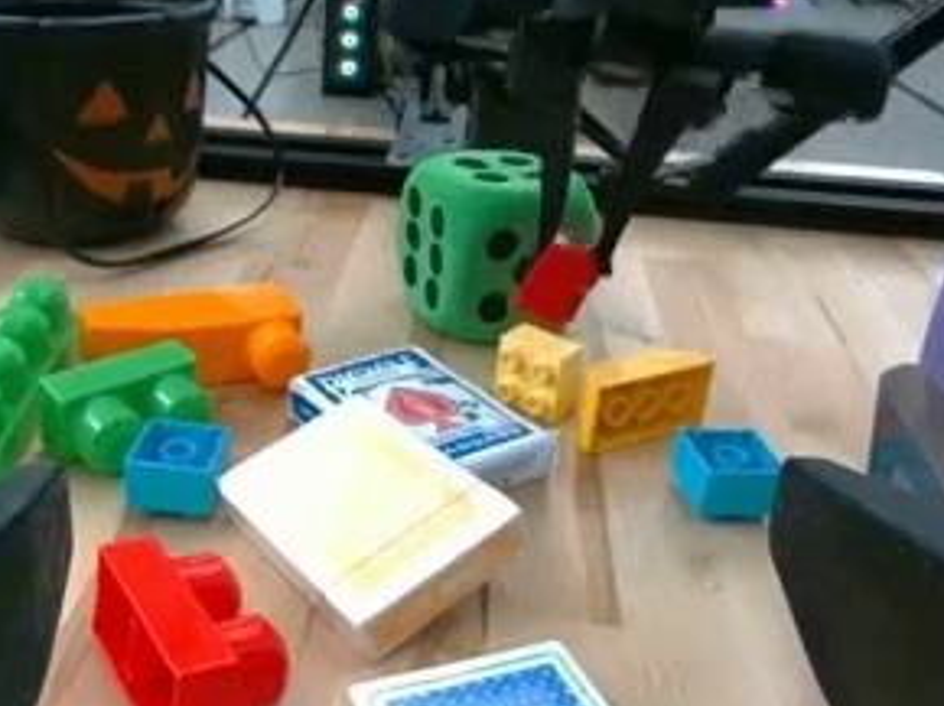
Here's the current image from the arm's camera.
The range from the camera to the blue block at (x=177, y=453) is 40.0 cm.
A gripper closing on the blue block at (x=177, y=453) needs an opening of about 3.3 cm.
